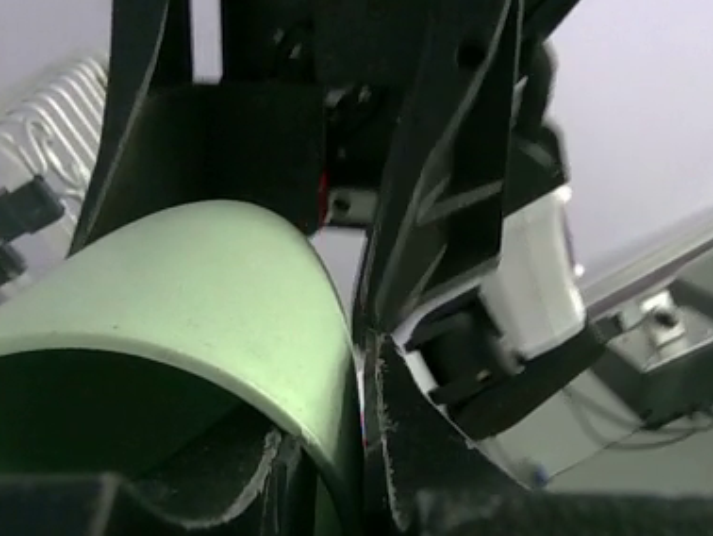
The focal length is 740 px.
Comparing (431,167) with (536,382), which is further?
(536,382)

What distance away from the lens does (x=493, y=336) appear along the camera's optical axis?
0.531 meters

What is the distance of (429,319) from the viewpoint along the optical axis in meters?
0.546

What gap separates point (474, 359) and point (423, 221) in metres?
0.361

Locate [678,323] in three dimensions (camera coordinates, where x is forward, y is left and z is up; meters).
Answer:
(0.926, -0.412, -0.071)

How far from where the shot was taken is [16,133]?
1.073 feet

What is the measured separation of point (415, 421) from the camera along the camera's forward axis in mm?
96

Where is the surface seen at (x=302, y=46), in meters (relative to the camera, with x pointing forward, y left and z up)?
(0.232, 0.017, 0.070)

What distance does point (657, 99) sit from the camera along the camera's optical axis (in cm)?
80.7

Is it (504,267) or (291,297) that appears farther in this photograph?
(504,267)

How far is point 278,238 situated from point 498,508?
13.3 cm

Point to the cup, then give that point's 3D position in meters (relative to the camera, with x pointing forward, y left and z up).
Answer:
(182, 312), at (0.107, 0.025, -0.006)

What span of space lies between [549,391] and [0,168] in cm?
37.5

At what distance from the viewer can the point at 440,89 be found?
7.22 inches

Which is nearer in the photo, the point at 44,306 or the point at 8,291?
the point at 44,306

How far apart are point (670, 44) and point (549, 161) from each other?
0.530 m

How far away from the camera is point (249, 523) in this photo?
0.069 metres

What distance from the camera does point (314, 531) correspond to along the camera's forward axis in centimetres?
11.5
